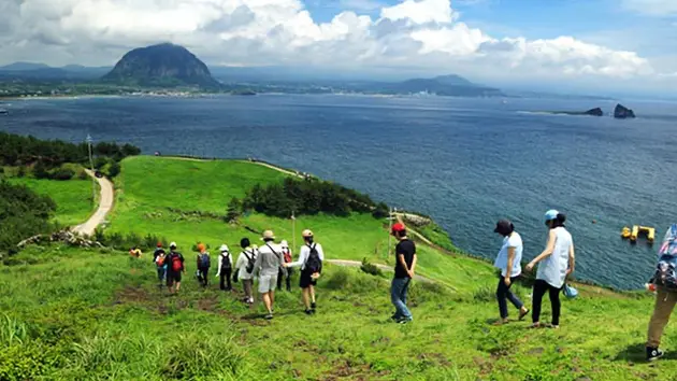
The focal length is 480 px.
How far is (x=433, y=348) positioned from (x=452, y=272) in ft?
104

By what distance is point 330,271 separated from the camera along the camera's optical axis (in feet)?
67.5

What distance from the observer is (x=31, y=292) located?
14555mm

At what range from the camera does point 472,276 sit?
40156 millimetres

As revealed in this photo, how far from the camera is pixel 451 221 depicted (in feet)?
195

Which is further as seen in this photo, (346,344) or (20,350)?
(346,344)

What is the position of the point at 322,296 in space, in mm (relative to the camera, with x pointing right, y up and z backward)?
(-524, -3560, -16094)

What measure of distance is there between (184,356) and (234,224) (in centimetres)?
3919

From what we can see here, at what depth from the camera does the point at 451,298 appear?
16.5m

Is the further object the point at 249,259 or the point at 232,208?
the point at 232,208

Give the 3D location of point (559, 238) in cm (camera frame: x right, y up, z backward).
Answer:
(420, -91, -911)

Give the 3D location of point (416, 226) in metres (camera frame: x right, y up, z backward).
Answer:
(8.69, -4.02, -53.38)

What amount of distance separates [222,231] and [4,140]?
35437 mm

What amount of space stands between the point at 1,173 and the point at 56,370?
183 ft

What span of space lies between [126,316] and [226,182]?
47.1 m

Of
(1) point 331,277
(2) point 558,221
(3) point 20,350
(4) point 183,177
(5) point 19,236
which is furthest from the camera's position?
(4) point 183,177

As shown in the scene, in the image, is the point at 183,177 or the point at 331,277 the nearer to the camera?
the point at 331,277

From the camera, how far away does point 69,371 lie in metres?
7.33

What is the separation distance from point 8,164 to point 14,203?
2211 centimetres

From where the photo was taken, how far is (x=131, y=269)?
1867 cm

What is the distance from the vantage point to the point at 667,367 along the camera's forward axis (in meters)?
7.25

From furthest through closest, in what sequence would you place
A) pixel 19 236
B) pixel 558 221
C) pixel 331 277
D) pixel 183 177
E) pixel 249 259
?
pixel 183 177 → pixel 19 236 → pixel 331 277 → pixel 249 259 → pixel 558 221

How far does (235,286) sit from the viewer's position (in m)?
16.7
